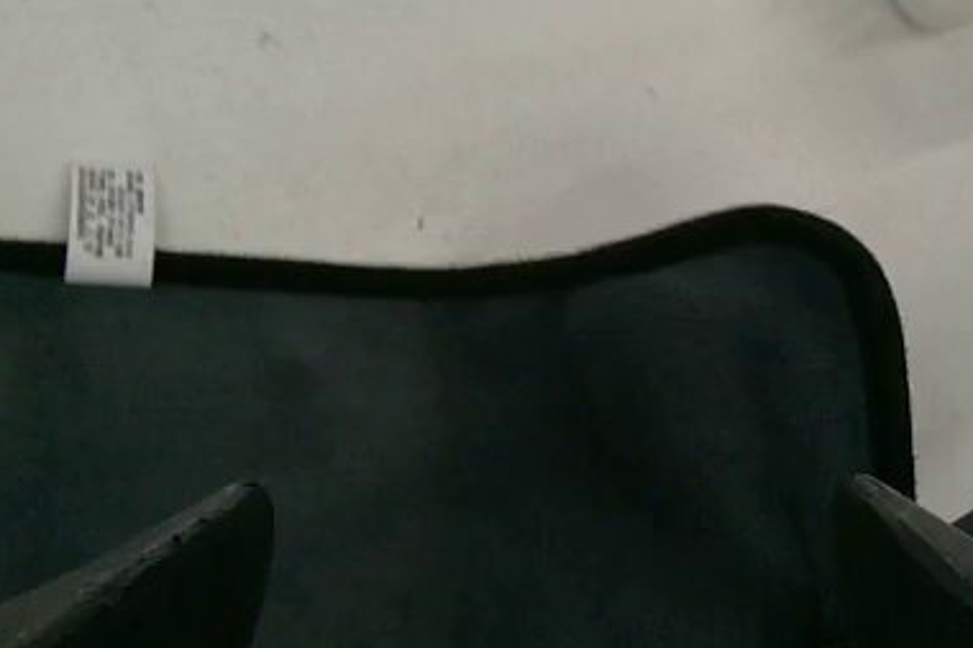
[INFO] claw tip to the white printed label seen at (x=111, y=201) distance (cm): 18.3
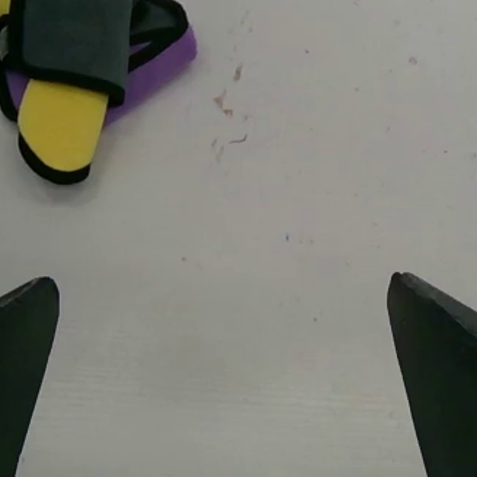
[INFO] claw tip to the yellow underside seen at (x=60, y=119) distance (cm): 28.9
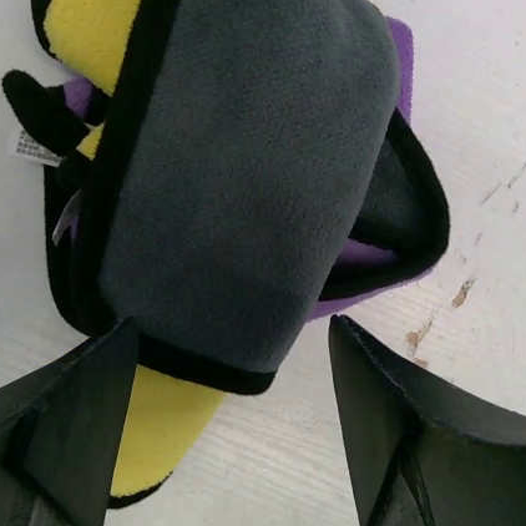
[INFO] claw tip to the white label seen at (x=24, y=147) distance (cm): 10.9
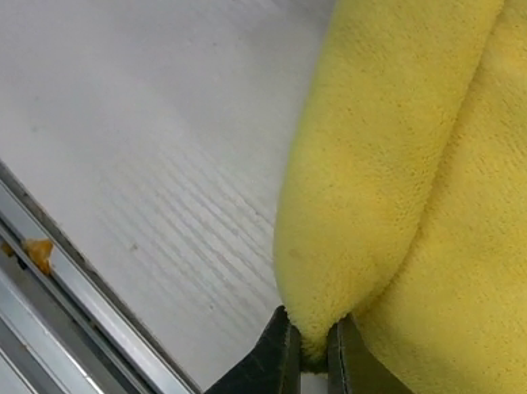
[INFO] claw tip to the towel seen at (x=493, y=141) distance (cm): 6.9
